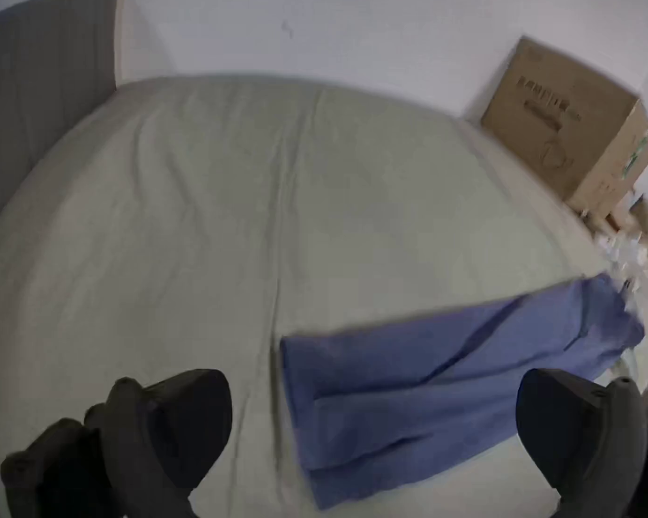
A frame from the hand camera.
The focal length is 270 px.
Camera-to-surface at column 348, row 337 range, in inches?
about 9.8 in
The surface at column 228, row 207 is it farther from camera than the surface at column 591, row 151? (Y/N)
N
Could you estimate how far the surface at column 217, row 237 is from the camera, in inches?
about 11.7 in
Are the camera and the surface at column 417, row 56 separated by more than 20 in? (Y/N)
Y
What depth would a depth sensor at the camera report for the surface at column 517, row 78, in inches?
about 29.1 in
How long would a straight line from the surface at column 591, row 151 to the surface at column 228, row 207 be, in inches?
about 40.4 in
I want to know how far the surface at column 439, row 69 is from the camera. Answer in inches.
about 31.3 in
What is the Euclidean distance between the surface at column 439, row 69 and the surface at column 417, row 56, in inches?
about 4.4 in
